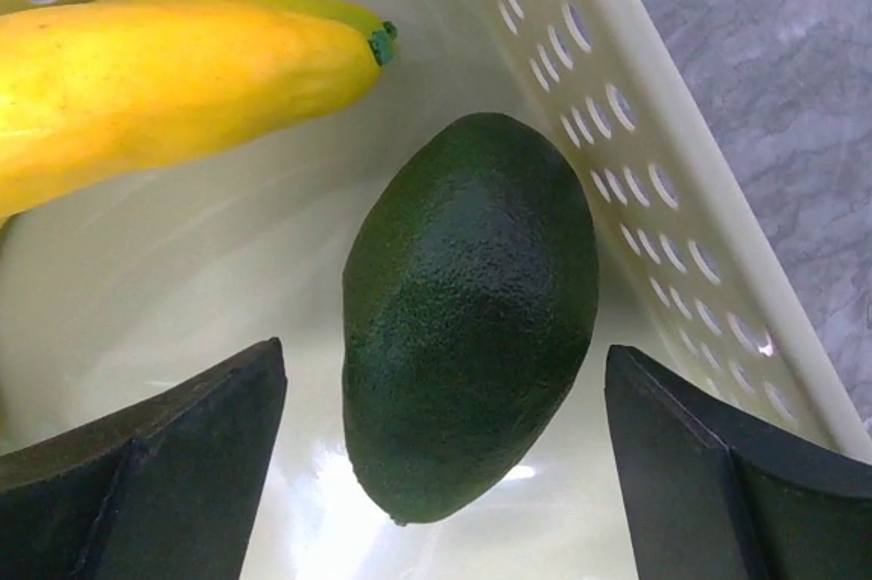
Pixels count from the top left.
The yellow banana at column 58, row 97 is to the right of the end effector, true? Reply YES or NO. NO
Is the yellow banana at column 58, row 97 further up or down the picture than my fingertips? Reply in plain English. The yellow banana at column 58, row 97 is further up in the picture.
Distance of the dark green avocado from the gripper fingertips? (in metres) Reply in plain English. Distance from the fingertips to the dark green avocado: 0.03 metres.
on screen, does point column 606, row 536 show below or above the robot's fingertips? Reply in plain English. In the picture, point column 606, row 536 is below the robot's fingertips.
